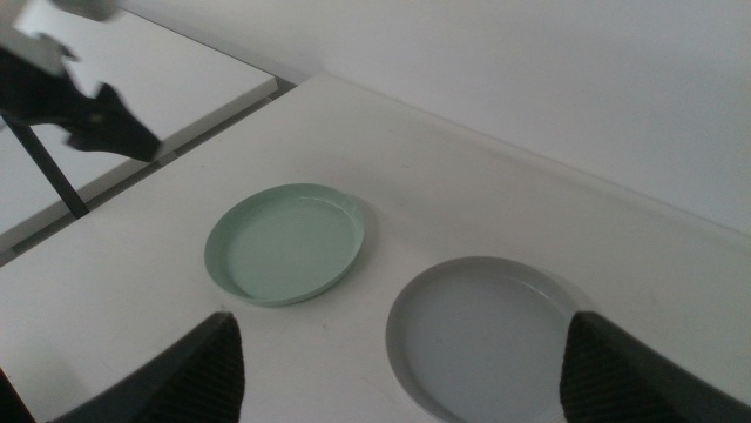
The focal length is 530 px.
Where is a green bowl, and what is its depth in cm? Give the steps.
Location: (288, 244)
Endpoints: (208, 271), (363, 219)
Size in pixels = sqrt((363 - 208)**2 + (271 - 219)**2) = 163 px
Physical size ~ 18.4 cm
Distance from the camera = focal length * physical size / size in pixels = 530 * 18.4 / 163 = 59.8 cm
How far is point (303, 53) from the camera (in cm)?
94.1
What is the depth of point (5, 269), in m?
0.656
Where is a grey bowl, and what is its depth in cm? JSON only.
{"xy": [487, 335], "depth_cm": 51.3}
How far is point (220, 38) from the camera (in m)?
1.105
